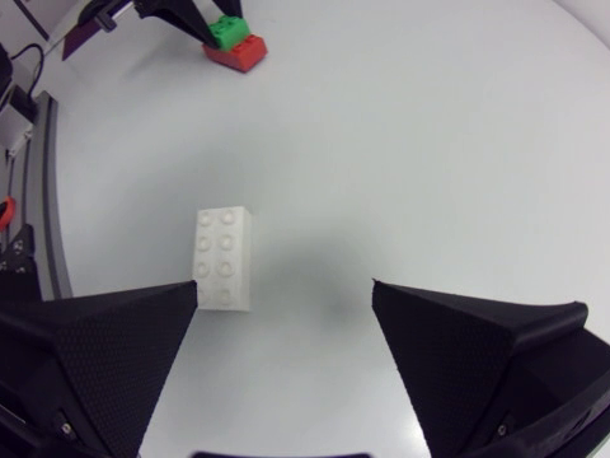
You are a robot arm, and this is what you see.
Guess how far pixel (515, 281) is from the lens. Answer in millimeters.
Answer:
154 mm
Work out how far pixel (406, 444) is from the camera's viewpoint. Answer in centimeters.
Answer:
13 cm
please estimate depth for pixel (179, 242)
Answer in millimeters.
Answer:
194 mm
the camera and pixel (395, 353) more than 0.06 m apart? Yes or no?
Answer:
yes
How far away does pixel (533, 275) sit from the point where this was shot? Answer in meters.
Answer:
0.15 m
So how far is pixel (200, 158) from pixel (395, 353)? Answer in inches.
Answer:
8 in
